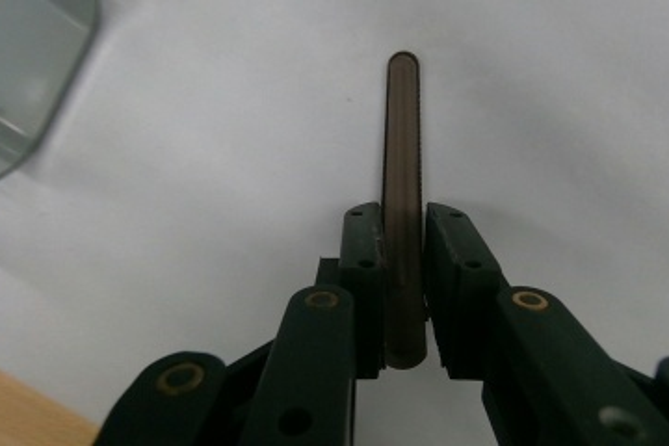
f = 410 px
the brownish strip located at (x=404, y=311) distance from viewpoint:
8.7 centimetres.
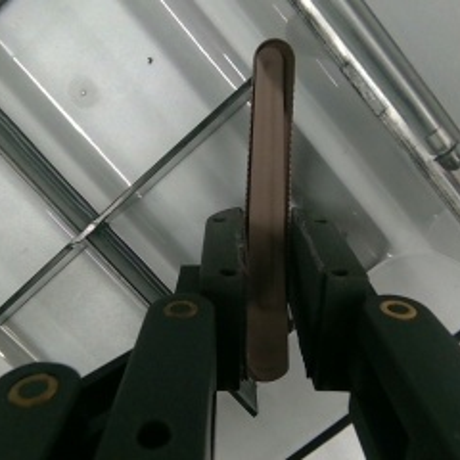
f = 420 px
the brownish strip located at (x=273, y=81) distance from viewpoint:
8.5 centimetres.
